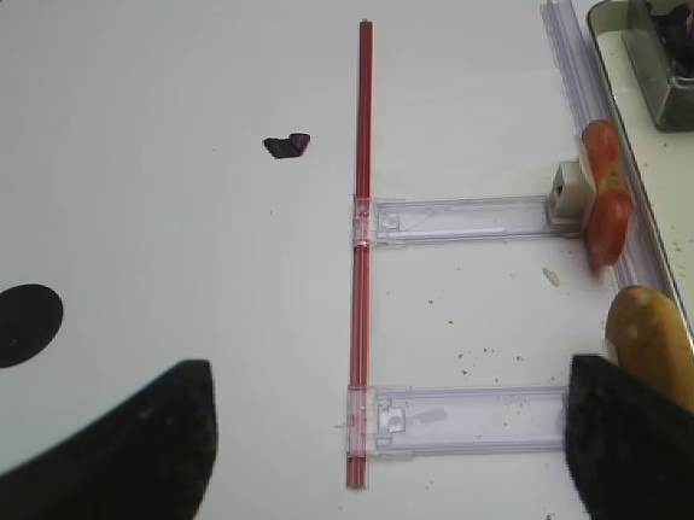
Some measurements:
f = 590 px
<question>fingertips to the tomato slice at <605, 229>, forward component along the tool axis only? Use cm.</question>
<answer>Roughly 22.3 cm.</answer>
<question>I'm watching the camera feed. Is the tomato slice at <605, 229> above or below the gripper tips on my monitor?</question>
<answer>Above.</answer>
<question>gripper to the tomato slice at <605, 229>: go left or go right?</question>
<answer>Right.</answer>
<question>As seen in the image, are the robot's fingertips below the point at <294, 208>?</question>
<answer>Yes.</answer>
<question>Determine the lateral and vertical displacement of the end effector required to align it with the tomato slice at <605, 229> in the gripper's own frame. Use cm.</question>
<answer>12.7 cm right; 3.8 cm down.</answer>
